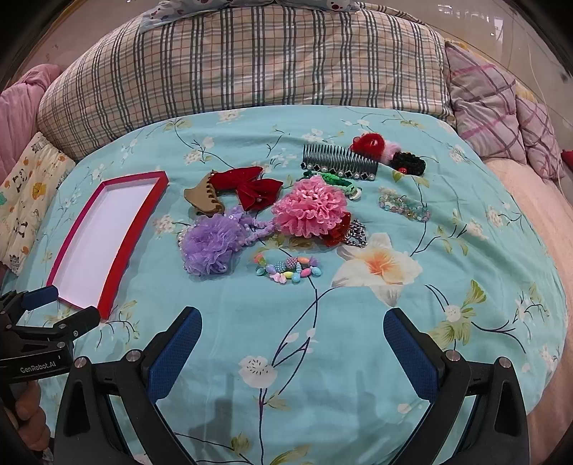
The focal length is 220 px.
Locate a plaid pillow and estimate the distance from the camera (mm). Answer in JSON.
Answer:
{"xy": [251, 61], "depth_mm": 396}

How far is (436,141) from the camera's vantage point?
37.6 centimetres

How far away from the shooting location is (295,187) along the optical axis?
26.8cm

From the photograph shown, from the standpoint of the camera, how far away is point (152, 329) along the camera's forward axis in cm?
21.1

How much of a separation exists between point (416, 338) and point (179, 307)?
24.7cm

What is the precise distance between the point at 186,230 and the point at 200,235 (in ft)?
0.268

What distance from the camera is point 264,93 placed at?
454mm

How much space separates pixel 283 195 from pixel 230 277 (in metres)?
0.141

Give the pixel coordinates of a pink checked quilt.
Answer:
(501, 107)

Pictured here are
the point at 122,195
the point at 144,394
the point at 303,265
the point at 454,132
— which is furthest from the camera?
the point at 454,132

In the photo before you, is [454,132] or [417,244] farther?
[454,132]

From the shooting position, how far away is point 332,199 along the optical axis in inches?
9.48

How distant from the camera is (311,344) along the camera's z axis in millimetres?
173

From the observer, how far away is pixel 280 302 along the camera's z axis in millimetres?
209

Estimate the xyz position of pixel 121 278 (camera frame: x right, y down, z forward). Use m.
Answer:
(-0.252, 0.050, 0.255)

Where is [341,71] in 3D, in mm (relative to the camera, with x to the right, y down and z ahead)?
(133, -455, 431)

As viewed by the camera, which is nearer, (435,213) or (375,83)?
(435,213)

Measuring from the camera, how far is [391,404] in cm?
13.4

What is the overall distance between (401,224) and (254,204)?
20.1cm
